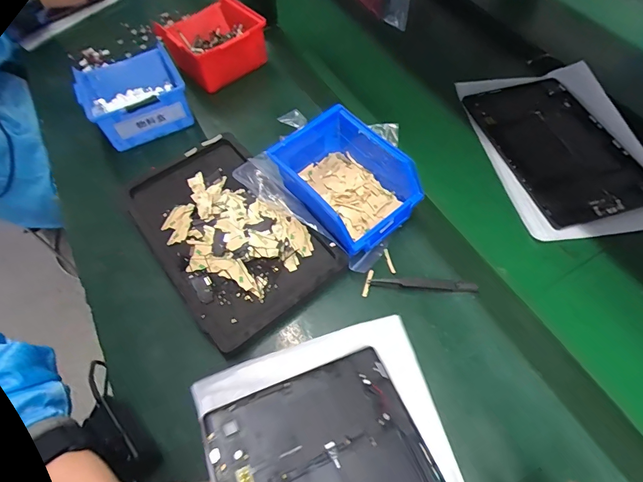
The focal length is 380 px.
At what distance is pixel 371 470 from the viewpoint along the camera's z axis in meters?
0.289

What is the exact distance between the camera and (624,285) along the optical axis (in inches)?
16.05

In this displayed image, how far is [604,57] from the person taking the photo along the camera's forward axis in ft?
3.299

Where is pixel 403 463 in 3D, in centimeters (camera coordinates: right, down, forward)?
(6.4, 17.4, 29.5)

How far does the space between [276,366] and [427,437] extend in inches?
5.50

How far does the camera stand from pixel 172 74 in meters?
0.660

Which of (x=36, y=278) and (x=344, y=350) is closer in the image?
(x=344, y=350)

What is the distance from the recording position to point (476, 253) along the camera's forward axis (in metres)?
0.415

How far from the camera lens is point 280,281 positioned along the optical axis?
405 millimetres

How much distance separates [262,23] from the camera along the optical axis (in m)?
0.652

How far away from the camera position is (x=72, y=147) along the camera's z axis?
56.9cm

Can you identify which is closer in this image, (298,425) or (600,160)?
(298,425)

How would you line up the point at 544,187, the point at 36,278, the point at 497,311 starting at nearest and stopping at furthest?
the point at 497,311
the point at 544,187
the point at 36,278

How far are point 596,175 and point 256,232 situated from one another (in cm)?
44.4

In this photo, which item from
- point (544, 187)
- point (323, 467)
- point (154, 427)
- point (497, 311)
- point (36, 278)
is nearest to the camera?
point (323, 467)

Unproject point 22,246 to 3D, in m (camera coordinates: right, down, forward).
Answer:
(-0.763, 0.013, 0.964)

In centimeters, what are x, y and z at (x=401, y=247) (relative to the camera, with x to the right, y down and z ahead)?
(9.0, 0.7, 42.6)

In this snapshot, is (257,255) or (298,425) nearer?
(298,425)

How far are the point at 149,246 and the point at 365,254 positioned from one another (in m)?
0.251

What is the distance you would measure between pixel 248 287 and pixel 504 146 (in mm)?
403

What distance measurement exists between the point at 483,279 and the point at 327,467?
24.5 centimetres

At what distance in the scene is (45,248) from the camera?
98.9cm

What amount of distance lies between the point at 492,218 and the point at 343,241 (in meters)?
0.189
